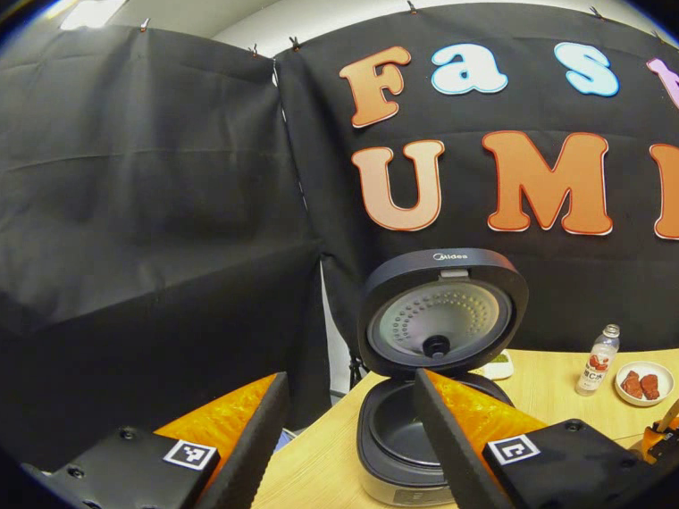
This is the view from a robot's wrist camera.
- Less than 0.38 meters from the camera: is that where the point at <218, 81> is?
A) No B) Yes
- A
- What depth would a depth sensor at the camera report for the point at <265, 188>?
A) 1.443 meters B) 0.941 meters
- B
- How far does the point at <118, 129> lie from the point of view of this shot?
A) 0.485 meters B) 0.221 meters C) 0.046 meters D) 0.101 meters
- A
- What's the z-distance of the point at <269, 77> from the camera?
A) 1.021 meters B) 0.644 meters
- A
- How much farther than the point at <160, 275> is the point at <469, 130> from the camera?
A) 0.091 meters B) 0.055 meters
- A
